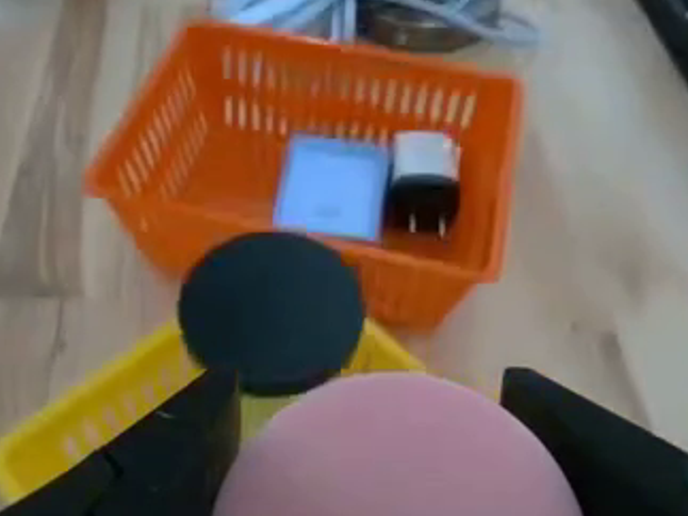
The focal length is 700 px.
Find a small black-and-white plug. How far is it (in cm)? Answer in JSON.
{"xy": [422, 188], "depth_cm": 29.2}
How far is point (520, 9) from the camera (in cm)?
42.5
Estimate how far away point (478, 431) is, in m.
0.079
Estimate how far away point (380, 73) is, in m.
0.307
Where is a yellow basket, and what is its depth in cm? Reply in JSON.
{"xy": [86, 416], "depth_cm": 20.8}
